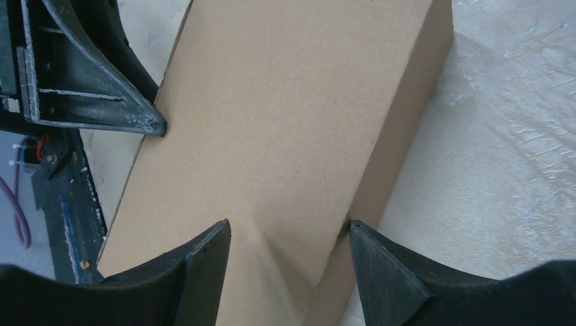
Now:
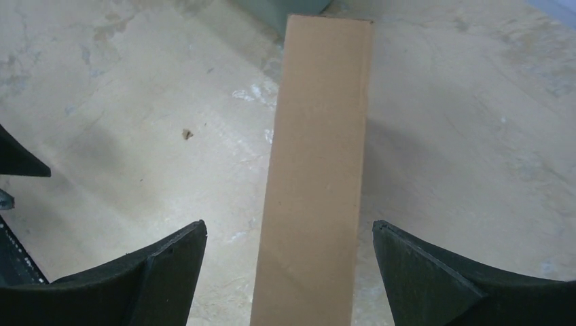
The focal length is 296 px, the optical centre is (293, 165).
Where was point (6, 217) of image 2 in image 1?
[90, 160]
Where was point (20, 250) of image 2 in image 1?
[94, 199]
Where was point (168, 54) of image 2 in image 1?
out of view
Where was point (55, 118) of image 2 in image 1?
[138, 49]
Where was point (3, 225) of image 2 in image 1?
[86, 168]
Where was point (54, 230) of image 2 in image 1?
[121, 183]
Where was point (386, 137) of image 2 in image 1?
out of view
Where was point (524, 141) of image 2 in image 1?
out of view
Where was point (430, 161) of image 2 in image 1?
out of view
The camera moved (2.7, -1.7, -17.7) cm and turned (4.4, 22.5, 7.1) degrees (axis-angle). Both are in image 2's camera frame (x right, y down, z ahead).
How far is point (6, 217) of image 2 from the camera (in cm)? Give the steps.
Match in image 1: (90, 160)
Lens distortion: small
With the camera's turn undone = (90, 160) rotated by (-4.4, -22.5, -7.1) degrees = (-161, 234)
Parallax in x = -161 - 6 = -167 px
Pixels from centre = -161 - 293 = -454 px
Depth = (focal length * move right - pixels from centre * move ahead) / parallax = (296 * 2.7 - (-454) * (-17.7)) / (-167) = (799.2 - 8035.8) / (-167) = -7236.6 / (-167) = 43.3 cm
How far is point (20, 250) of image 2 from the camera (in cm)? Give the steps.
Match in image 1: (94, 199)
Lens distortion: small
With the camera's turn undone = (94, 199) rotated by (-4.4, -22.5, -7.1) degrees = (-148, 293)
Parallax in x = -148 - 20 = -168 px
Pixels from centre = -148 - 293 = -441 px
Depth = (focal length * move right - pixels from centre * move ahead) / parallax = (296 * 2.7 - (-441) * (-17.7)) / (-168) = (799.2 - 7805.7) / (-168) = -7006.5 / (-168) = 41.7 cm
